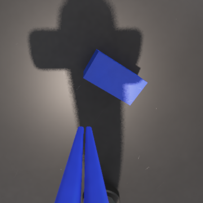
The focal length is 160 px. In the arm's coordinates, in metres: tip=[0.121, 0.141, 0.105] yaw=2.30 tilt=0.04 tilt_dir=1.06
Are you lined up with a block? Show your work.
Block: at (113, 78)
Spot straight below the gripper: (84, 94)
Error right in the picture ≈ 0.040 m
Error up in the picture ≈ 0.042 m
Picture right, in the arm's axes = (cos(yaw), sin(yaw)) = (cos(2.30), sin(2.30)) = (-0.666, 0.746)
Picture up, in the arm's axes = (-sin(yaw), cos(yaw)) = (-0.746, -0.666)
Move = error right · picture right + error up · picture up = 0.040 · (-0.666, 0.746) + 0.042 · (-0.746, -0.666) = (-0.058, 0.002) m
New position = tip + move = (0.121, 0.141) + (-0.058, 0.002) = (0.063, 0.143) m
Distance to move = √((-0.058)² + 0.002²) = 0.058 m
Lined up (within 0.02 m)? 0.058 ≥ 0.02, so no
